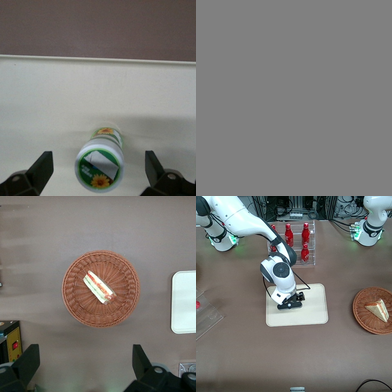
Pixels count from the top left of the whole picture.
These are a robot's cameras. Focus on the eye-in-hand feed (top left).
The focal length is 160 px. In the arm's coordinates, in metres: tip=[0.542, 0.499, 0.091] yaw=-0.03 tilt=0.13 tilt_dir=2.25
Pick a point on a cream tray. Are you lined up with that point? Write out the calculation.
Cream tray: at (26, 102)
Going straight down, the gripper lands at: (101, 147)
Offset right in the image ~ -0.134 m
Offset up in the image ~ 0.045 m
Image right, in the arm's axes = (cos(yaw), sin(yaw)) = (cos(-0.03), sin(-0.03)) = (1.000, -0.030)
Image up, in the arm's axes = (-sin(yaw), cos(yaw)) = (0.030, 1.000)
Move = offset right * image right + offset up * image up = -0.134 * (1.000, -0.030) + 0.045 * (0.030, 1.000) = (-0.133, 0.049) m
Target = tip + move = (0.542, 0.499) + (-0.133, 0.049) = (0.409, 0.548) m
Length of the move = sqrt((-0.133)**2 + 0.049**2) = 0.142 m
Lined up (within 0.02 m)? 0.142 >= 0.02, so no
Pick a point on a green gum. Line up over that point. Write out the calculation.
Green gum: at (100, 167)
Going straight down, the gripper lands at: (101, 147)
Offset right in the image ~ -0.002 m
Offset up in the image ~ -0.022 m
Image right, in the arm's axes = (cos(yaw), sin(yaw)) = (cos(-0.03), sin(-0.03)) = (1.000, -0.030)
Image up, in the arm's axes = (-sin(yaw), cos(yaw)) = (0.030, 1.000)
Move = offset right * image right + offset up * image up = -0.002 * (1.000, -0.030) + (-0.022) * (0.030, 1.000) = (-0.003, -0.022) m
Target = tip + move = (0.542, 0.499) + (-0.003, -0.022) = (0.539, 0.477) m
Length of the move = sqrt((-0.003)**2 + (-0.022)**2) = 0.022 m
Already lined up (within 0.02 m)? 0.022 >= 0.02, so no
